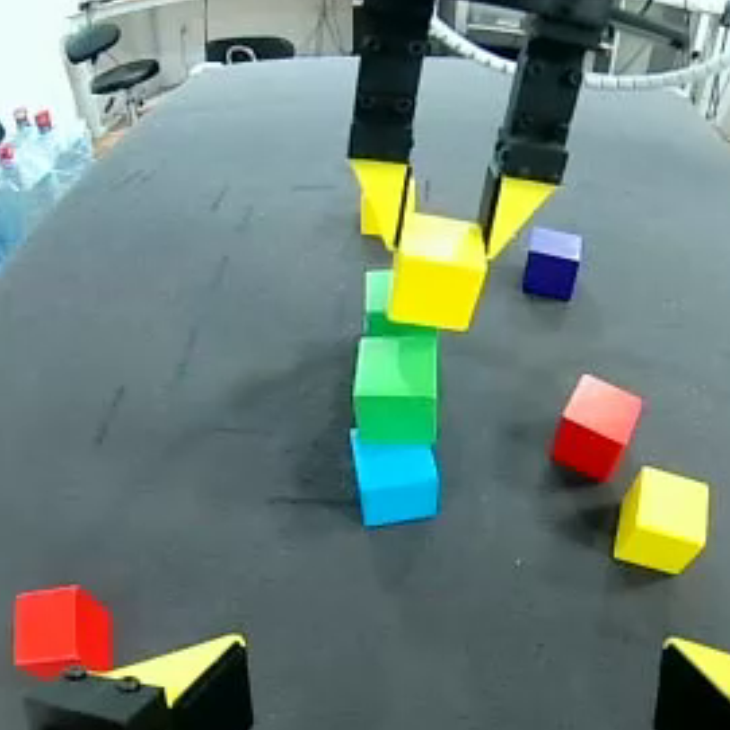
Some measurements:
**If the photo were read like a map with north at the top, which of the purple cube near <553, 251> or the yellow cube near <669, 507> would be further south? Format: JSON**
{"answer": "the yellow cube"}

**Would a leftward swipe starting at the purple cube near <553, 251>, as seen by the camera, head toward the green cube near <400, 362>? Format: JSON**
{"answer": "yes"}

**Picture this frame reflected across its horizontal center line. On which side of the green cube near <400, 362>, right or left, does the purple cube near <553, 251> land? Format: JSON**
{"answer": "right"}

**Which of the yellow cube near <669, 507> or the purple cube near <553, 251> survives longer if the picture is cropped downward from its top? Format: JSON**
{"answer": "the yellow cube"}

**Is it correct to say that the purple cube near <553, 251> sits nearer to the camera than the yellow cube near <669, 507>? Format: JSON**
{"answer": "no"}

